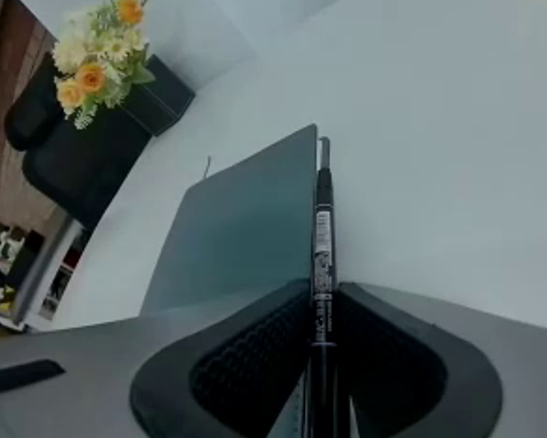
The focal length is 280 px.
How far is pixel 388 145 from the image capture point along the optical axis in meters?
0.146

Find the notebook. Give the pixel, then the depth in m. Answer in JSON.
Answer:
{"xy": [236, 223], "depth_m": 0.177}

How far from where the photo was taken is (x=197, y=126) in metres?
0.401

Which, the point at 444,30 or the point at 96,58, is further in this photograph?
the point at 96,58

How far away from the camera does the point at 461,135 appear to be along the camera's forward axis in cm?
11.5

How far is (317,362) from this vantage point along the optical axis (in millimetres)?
110

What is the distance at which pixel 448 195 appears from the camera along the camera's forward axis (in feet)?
0.357

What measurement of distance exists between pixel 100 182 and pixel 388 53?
0.952m

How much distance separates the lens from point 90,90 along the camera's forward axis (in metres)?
0.330

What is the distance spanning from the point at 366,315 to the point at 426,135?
3.88 inches

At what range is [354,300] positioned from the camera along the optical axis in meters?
0.099

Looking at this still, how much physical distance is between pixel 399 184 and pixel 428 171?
0.015 metres

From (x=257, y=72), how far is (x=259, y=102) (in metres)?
0.102

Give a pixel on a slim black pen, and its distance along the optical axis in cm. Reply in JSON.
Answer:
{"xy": [323, 223], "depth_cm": 13.8}

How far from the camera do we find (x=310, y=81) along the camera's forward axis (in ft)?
0.815

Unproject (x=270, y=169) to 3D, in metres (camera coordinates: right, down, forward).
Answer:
(-0.002, -0.033, 0.188)

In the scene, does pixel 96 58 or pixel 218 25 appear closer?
pixel 96 58

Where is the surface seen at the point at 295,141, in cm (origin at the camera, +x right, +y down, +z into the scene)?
(1.5, -5.5, 19.4)
